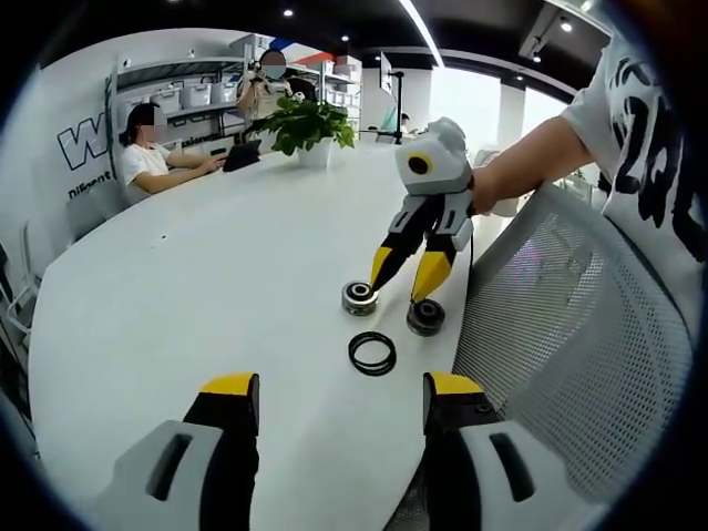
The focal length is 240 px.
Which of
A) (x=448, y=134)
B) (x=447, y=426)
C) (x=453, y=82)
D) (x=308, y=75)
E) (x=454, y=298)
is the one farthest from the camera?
(x=453, y=82)

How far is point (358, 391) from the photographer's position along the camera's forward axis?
18.8 cm

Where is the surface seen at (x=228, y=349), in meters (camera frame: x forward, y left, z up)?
(0.214, 0.134, -0.090)

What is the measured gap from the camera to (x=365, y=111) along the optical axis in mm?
4074

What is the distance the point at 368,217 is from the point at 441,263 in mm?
300

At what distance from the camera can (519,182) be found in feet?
0.839

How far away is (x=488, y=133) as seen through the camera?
363.8cm

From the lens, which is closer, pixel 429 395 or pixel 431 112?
pixel 429 395

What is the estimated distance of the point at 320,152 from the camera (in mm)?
841

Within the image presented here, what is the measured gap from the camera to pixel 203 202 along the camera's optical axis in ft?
1.972

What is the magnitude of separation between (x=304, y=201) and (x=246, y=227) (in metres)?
0.173

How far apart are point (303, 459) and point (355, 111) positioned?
15.735ft

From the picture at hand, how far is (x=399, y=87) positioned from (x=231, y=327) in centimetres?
224.0

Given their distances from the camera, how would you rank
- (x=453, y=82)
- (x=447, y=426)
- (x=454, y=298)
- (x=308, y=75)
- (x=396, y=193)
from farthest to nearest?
(x=453, y=82), (x=308, y=75), (x=396, y=193), (x=454, y=298), (x=447, y=426)

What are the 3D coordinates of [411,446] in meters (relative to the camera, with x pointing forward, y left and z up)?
(0.145, -0.047, -0.146)

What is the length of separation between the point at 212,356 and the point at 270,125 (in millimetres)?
823

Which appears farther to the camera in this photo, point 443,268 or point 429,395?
point 443,268

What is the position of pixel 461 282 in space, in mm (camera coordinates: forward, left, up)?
(316, -156, -24)

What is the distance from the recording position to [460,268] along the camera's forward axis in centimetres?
34.2

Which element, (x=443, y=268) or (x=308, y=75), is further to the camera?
(x=308, y=75)

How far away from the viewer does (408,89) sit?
3788 millimetres

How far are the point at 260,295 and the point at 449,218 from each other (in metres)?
0.240

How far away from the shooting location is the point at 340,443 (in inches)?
5.82
